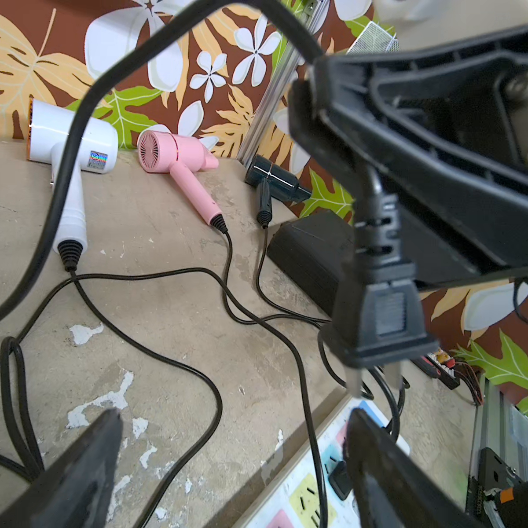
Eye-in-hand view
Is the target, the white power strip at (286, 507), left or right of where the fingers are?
right
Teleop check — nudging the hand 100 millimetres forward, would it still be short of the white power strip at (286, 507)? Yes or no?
no
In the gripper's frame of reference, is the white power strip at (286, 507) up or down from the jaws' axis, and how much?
down: 177 millimetres
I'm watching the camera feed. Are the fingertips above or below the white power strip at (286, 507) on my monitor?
above
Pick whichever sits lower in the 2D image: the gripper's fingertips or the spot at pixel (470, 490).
the spot at pixel (470, 490)
